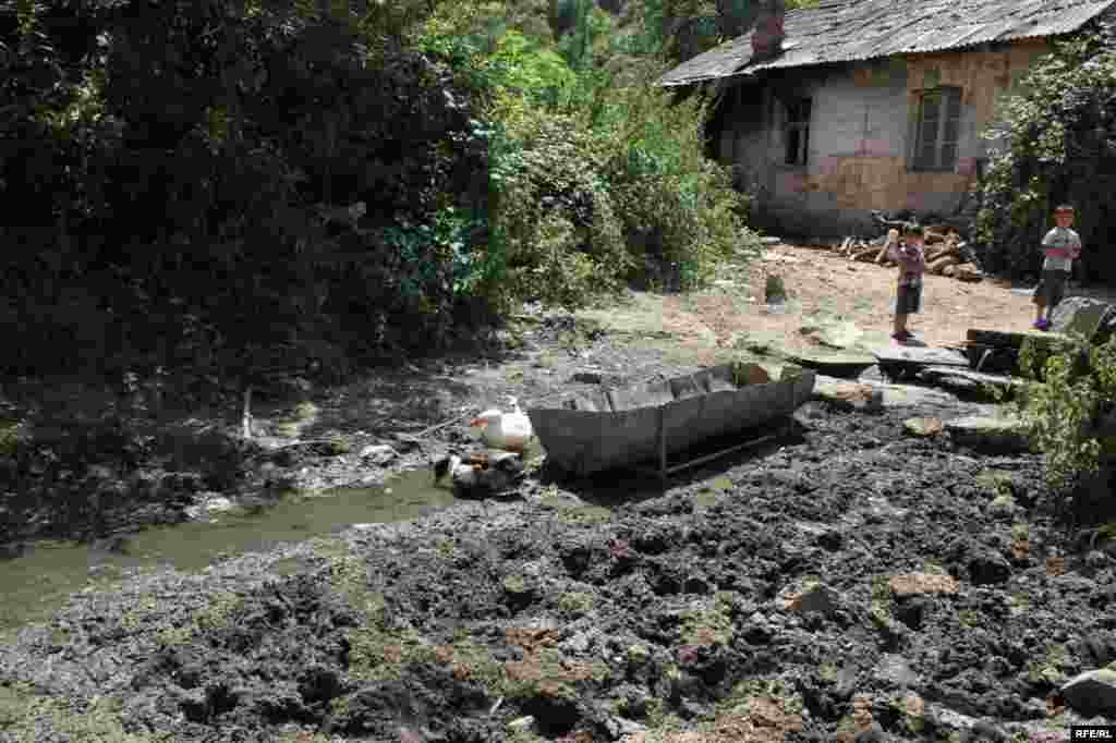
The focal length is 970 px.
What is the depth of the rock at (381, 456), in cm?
687.9
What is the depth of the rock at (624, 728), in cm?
370.2
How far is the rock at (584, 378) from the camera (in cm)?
889.1
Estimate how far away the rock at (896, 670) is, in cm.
413.7
